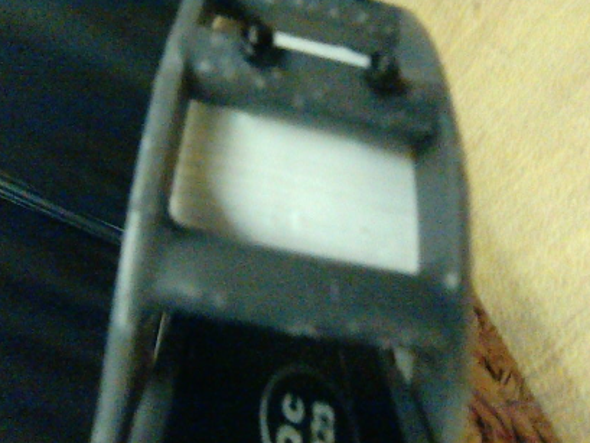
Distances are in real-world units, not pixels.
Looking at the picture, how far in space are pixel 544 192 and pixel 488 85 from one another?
3.12 inches

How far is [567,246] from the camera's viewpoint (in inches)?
7.77

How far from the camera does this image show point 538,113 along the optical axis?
221 mm

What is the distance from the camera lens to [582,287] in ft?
0.620

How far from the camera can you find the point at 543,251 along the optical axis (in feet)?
0.676

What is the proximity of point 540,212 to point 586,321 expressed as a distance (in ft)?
0.162

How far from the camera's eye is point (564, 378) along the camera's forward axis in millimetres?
188

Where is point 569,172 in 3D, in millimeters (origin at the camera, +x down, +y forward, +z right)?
(-23, 203, 123)

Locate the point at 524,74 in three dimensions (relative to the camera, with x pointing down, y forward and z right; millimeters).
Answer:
(-81, 235, 125)

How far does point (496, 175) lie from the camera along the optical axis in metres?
0.235

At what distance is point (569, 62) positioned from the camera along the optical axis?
0.214 m

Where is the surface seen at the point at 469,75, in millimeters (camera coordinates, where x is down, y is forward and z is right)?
(-92, 269, 110)

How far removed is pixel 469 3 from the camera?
285 mm

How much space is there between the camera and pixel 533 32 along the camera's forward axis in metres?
0.236

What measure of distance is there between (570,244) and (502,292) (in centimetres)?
3.8
